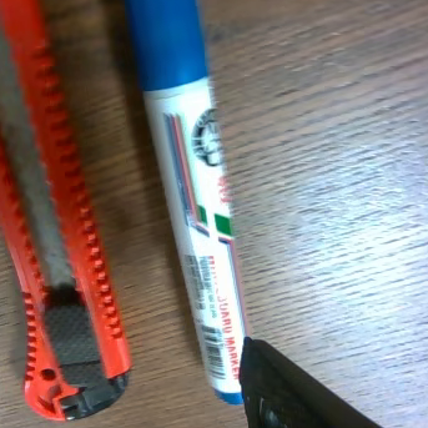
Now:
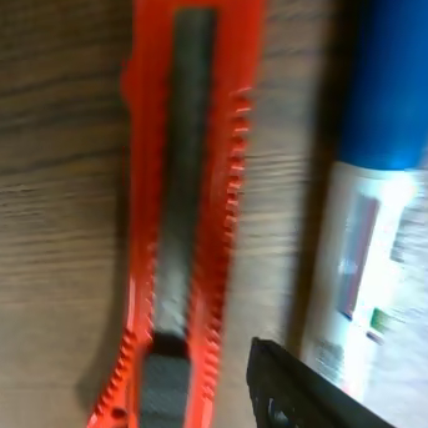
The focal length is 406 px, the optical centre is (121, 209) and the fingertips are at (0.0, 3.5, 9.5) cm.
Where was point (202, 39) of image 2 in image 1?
out of view
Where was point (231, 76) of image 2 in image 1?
[21, 40]
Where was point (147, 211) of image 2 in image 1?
out of view
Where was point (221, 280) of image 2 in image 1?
[84, 224]
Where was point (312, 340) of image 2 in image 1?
[184, 260]
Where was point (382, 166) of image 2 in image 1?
[173, 84]
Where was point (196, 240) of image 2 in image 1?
[49, 191]
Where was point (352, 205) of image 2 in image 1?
[163, 126]
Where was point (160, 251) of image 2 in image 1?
[25, 209]
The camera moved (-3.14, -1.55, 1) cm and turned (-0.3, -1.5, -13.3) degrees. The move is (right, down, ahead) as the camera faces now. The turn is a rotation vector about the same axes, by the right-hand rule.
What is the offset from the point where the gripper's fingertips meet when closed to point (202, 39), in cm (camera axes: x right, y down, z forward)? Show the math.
Match in image 1: out of view, so can't triangulate
Estimated depth ≈ 7.7 cm
Right of the camera = (x − centre x) × depth ÷ focal length = (202 − 121) × 7.7 ÷ 406 = 1.5 cm
Down from the camera = (y − centre y) × depth ÷ focal length = (39 − 209) × 7.7 ÷ 406 = -3.2 cm
Offset = (right, down, depth) − fingertips = (1.5, -3.2, 7.7) − (0.0, 3.5, 9.5) = (1.5, -6.7, -1.8) cm
Would closing now pinch that exact spot? no
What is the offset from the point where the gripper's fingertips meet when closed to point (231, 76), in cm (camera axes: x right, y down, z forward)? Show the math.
Match in image 1: (21, 40)
Lens distortion: small
With the camera's turn undone = (21, 40) rotated by (0.3, 1.5, 13.3) degrees = (73, 21)
Shift in x = 73 − 231 = -158 px
Pixels from centre = 73 − 121 = -48 px
Depth = (focal length × move right − pixels from centre × move ahead) ÷ shift = (406 × (-3.14) − (-48) × 1) ÷ (-158) = (-1274.84 − (-48)) ÷ (-158) = -1226.84 ÷ (-158) = 7.8 cm
Right of the camera = (x − centre x) × depth ÷ focal length = (231 − 121) × 7.8 ÷ 406 = 2.1 cm
Down from the camera = (y − centre y) × depth ÷ focal length = (76 − 209) × 7.8 ÷ 406 = -2.6 cm
Offset = (right, down, depth) − fingertips = (2.1, -2.6, 7.8) − (0.0, 3.5, 9.5) = (2.1, -6.1, -1.7) cm
Would closing now pinch that exact spot? no
